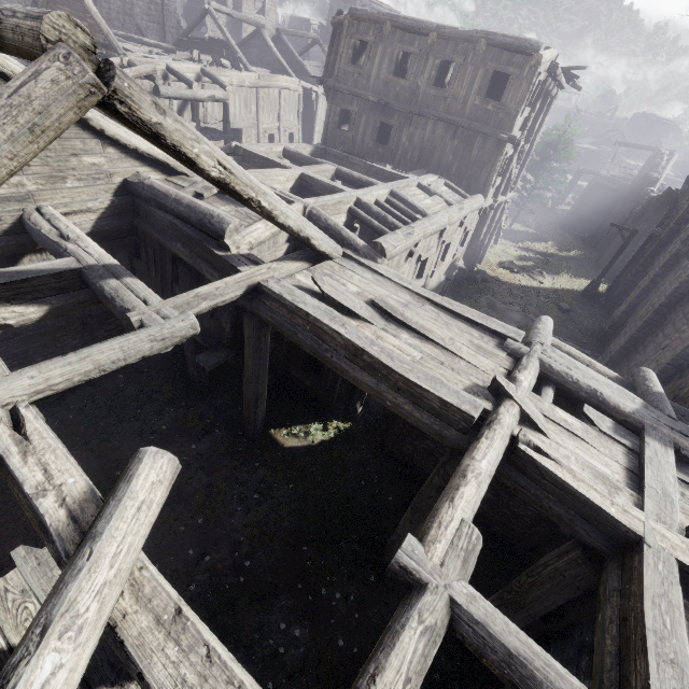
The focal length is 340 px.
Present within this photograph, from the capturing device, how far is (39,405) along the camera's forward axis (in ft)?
30.5

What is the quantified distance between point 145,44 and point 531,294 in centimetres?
3212

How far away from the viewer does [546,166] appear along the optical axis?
92.7ft

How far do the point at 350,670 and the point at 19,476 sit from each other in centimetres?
709

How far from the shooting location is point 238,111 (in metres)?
24.8

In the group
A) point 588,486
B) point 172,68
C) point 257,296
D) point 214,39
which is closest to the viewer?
point 588,486

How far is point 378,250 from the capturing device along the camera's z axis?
26.1 feet

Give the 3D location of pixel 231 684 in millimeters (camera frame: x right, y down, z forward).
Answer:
(-789, 2382, 2416)

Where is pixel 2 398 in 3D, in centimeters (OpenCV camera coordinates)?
(-366, 58, 369)

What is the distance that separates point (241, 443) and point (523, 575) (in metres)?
7.35

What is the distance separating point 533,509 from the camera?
8070mm

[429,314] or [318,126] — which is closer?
[429,314]

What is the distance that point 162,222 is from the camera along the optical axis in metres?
7.52

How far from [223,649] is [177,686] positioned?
0.61 m

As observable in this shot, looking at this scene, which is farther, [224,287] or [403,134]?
[403,134]

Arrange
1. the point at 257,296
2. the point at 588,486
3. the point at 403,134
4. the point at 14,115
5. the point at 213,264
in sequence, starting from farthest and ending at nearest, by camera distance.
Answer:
1. the point at 403,134
2. the point at 213,264
3. the point at 257,296
4. the point at 588,486
5. the point at 14,115

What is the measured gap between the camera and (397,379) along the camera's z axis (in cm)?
523

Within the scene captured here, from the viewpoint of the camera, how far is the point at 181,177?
8672 mm

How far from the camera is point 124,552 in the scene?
2631 millimetres

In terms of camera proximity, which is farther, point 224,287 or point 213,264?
point 213,264

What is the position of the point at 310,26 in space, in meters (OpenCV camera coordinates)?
(-5.74, -53.85, 58.31)

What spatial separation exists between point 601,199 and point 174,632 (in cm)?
4372

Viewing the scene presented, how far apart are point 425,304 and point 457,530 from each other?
4.49 metres
